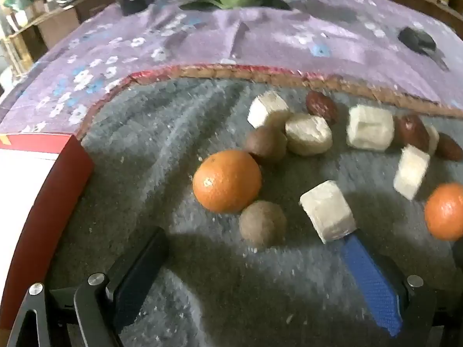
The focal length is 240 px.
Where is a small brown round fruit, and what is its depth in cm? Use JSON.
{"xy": [265, 143], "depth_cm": 12.5}
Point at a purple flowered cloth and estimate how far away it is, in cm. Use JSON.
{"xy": [339, 30], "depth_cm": 23.6}
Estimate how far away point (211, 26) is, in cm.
26.8
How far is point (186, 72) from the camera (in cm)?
18.3
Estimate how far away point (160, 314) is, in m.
0.090
